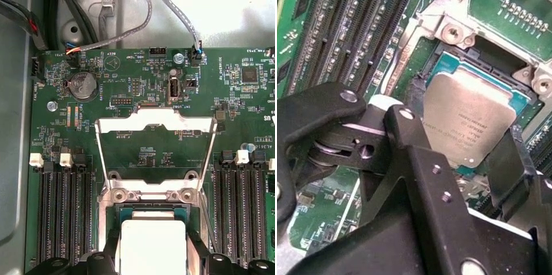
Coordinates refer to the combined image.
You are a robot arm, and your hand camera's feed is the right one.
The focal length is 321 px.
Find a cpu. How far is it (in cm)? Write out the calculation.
Position in the image: (464, 114)
Edge pixels: (424, 93), (502, 136)
Apparent span = sqrt((502 - 424)^2 + (136 - 93)^2) = 89 px
Actual span: about 4.2 cm
Depth = focal length * actual span / apparent span = 321 * 4.2 / 89 = 15.1 cm
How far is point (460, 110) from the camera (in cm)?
14.2
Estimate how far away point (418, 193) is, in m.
0.076
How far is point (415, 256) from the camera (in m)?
0.067
